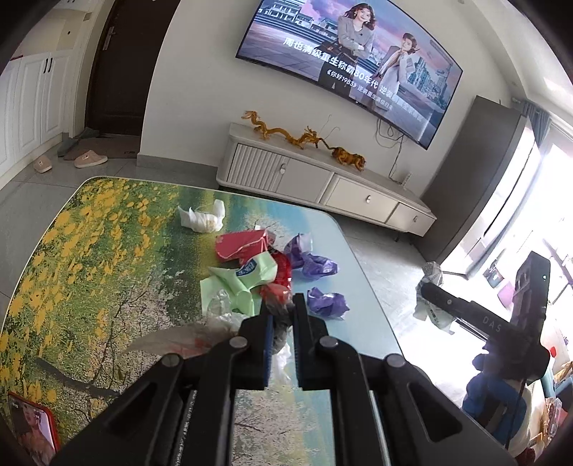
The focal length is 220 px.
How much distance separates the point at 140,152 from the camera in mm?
1172

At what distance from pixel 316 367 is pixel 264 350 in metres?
0.021

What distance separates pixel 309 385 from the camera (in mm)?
68

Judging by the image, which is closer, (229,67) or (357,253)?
(229,67)

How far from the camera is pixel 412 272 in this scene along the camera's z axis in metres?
1.488

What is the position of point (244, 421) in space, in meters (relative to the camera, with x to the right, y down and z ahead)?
(-0.038, 0.173, 0.157)

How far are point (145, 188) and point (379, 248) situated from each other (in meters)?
1.566

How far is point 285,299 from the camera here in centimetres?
11.4

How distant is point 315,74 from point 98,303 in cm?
136.1

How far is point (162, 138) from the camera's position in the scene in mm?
1154

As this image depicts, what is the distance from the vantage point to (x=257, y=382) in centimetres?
6.6

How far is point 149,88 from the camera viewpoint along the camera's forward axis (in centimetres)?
90.9

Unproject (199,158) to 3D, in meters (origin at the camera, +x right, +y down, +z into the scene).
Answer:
(-0.553, -0.541, 1.298)

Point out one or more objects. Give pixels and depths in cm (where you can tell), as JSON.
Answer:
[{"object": "green packet", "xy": [240, 283], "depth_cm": 24.1}, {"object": "TV cabinet", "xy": [322, 186], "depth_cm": 128.1}, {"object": "white tissue", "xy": [203, 218], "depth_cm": 31.4}, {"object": "table", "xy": [107, 251], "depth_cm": 23.2}, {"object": "red phone", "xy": [32, 426]}, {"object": "red packet", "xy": [243, 246], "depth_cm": 27.8}]

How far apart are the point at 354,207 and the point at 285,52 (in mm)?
1087

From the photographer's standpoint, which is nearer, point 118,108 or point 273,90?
point 273,90

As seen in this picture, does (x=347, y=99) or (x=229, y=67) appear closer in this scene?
(x=229, y=67)

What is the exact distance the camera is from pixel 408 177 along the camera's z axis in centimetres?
159.9
